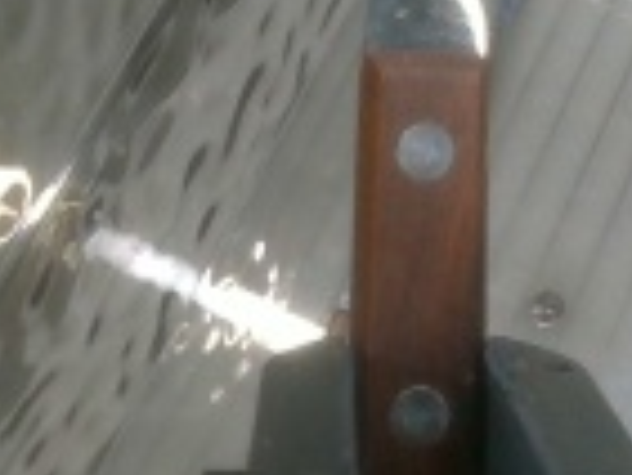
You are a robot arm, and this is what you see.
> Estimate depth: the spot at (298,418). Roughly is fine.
approximately 79 millimetres
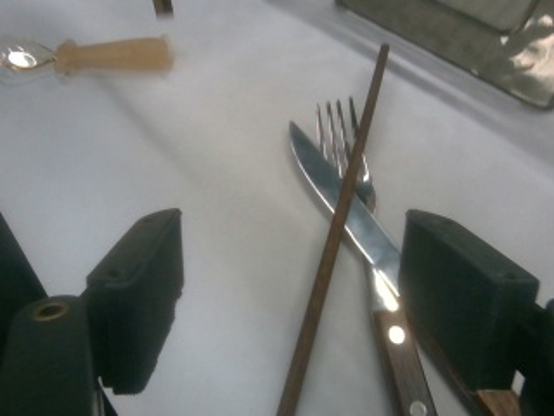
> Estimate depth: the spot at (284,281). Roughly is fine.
approximately 173 millimetres
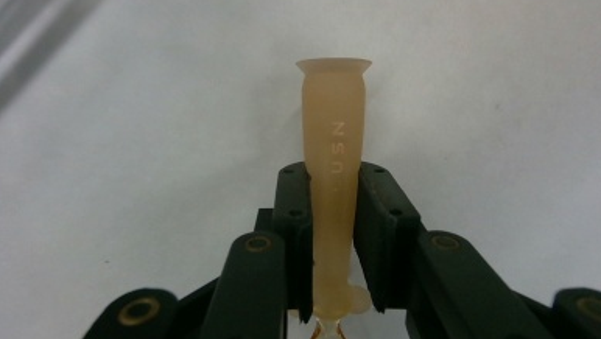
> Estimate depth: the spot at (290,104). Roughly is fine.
approximately 120 millimetres
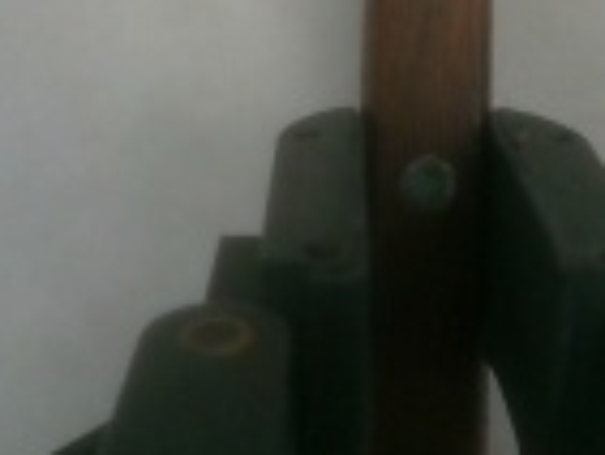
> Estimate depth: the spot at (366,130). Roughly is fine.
approximately 87 millimetres
